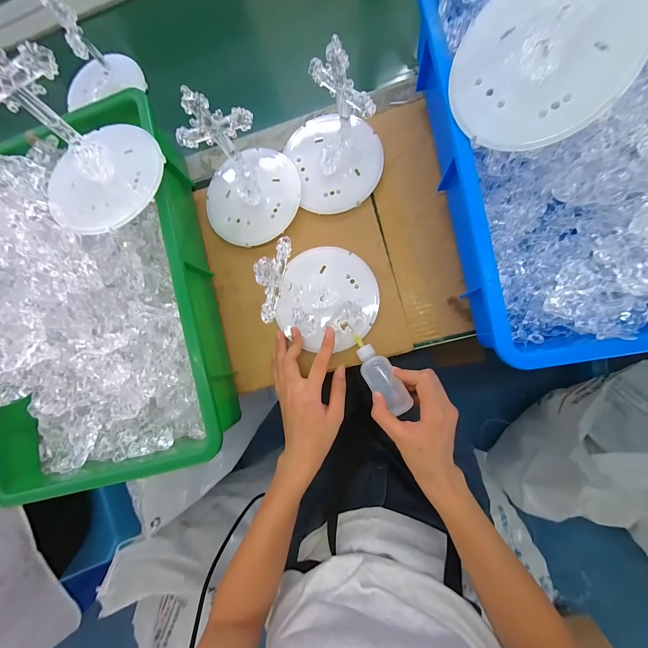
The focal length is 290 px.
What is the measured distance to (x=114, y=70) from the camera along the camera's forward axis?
16.80 inches

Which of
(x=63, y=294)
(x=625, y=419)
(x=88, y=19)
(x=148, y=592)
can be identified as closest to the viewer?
(x=63, y=294)

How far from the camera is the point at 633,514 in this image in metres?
0.803

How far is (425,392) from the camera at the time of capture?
0.945 feet

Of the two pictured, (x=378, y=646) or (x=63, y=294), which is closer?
(x=378, y=646)

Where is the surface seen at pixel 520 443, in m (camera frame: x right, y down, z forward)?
(0.604, 0.367, 0.883)

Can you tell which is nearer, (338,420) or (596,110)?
(596,110)

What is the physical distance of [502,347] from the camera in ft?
0.820

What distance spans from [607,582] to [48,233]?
159.7 centimetres

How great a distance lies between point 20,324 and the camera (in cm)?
28.5

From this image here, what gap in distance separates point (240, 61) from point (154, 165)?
37.2 centimetres

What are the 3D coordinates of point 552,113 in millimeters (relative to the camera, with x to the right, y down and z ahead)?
(184, -170, 232)

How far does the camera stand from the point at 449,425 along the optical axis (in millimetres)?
297

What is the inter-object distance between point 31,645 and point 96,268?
0.704 m

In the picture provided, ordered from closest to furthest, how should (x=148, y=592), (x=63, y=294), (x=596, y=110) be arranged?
(x=596, y=110), (x=63, y=294), (x=148, y=592)

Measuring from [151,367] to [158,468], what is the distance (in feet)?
0.347

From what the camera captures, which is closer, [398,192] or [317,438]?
[317,438]

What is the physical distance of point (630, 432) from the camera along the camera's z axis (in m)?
0.705

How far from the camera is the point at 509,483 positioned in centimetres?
89.8

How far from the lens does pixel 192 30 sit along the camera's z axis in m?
0.469

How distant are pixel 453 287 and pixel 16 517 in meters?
0.852

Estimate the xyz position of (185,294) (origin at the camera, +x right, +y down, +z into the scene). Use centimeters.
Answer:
(-14.4, -3.0, 30.0)
